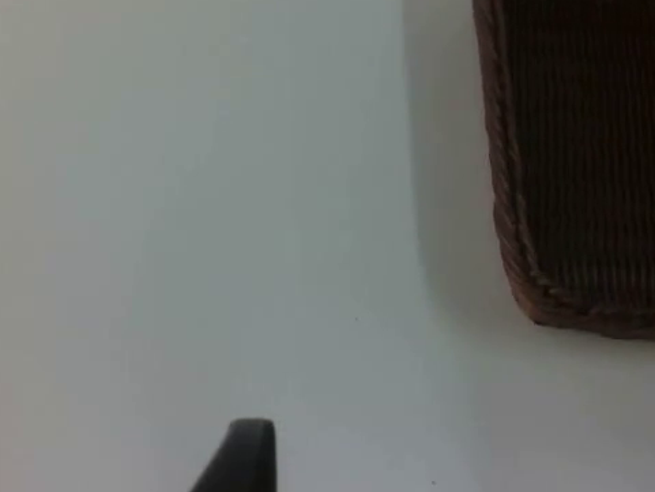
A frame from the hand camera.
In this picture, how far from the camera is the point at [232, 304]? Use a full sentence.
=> From where the picture was taken, the point at [232, 304] is about 43.0 centimetres away.
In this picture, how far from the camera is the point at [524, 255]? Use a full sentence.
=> From where the picture was taken, the point at [524, 255] is about 39.1 centimetres away.
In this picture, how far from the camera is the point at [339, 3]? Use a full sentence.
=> From where the picture was taken, the point at [339, 3] is about 53.6 centimetres away.
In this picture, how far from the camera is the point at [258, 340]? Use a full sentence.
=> From where the picture was taken, the point at [258, 340] is about 42.2 centimetres away.
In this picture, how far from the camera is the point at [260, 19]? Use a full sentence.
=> From where the picture was taken, the point at [260, 19] is about 52.3 centimetres away.
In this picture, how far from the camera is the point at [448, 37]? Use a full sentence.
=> From where the picture was taken, the point at [448, 37] is about 53.3 centimetres away.
